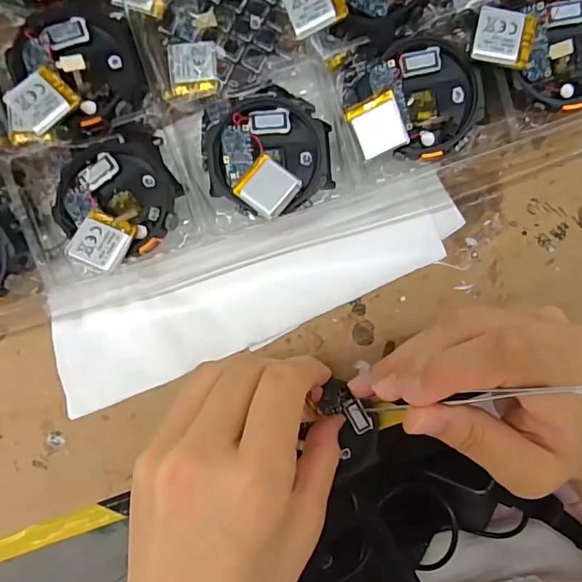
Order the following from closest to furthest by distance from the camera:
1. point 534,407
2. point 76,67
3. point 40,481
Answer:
1. point 534,407
2. point 76,67
3. point 40,481

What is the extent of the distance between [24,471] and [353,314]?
0.185 metres

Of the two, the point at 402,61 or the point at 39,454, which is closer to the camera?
the point at 402,61

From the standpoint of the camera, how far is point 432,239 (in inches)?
9.27

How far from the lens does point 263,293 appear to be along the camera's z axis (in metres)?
0.244

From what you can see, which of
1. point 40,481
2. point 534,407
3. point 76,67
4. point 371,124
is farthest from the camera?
point 40,481

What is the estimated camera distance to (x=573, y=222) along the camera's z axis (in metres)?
0.231

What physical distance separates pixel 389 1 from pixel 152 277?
0.538 ft

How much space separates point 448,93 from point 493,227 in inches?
2.66

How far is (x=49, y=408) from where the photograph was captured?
0.257m

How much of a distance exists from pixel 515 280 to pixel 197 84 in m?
0.177

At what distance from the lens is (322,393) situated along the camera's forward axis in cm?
22.7

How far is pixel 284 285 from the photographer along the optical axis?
24.3cm

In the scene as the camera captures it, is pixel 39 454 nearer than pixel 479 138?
No

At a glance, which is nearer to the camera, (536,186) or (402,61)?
(402,61)

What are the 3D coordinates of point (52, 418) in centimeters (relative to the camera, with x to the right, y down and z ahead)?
(-11.8, 6.7, 25.7)

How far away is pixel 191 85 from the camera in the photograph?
0.770 ft

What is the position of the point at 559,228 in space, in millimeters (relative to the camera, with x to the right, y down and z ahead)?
(137, -31, 232)

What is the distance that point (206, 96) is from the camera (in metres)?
0.235

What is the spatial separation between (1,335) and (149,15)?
168mm

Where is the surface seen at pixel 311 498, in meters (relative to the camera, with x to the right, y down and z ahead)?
(0.010, 0.086, 0.189)

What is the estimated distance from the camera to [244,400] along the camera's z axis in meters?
0.176
